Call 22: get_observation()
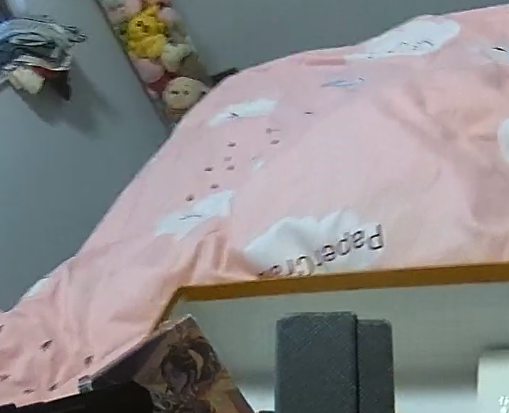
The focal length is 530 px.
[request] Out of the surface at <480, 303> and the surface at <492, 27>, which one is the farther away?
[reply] surface at <492, 27>
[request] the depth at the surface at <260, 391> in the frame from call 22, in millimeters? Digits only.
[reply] 432
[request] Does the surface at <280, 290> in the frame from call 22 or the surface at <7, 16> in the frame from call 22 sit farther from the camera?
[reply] surface at <7, 16> in the frame from call 22
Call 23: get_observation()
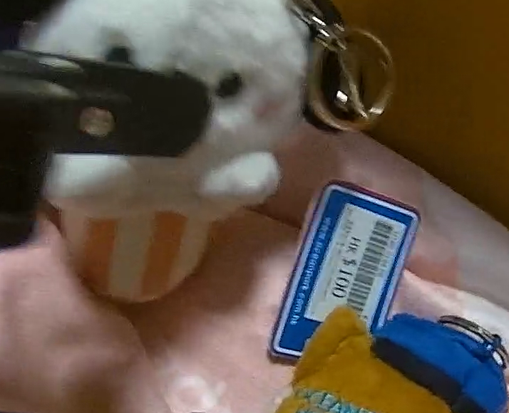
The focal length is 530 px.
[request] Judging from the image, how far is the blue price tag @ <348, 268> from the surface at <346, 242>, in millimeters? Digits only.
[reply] 8
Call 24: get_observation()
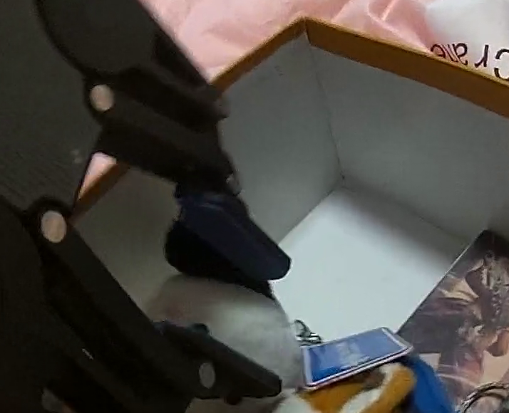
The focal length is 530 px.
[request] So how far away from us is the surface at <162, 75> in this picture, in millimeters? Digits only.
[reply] 140
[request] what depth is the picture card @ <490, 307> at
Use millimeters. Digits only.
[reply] 207
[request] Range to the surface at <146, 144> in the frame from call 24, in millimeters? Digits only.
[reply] 139
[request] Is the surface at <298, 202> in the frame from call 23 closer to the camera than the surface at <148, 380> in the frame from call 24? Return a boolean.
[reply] false
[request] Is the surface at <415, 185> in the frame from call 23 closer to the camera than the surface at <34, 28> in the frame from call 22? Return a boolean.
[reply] true
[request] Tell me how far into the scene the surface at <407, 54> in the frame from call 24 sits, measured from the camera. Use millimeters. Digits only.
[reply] 196
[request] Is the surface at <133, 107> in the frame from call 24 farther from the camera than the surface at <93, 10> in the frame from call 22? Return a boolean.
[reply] false
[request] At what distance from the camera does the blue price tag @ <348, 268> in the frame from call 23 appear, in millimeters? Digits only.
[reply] 161
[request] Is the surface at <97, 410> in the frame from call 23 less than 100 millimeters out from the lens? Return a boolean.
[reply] false
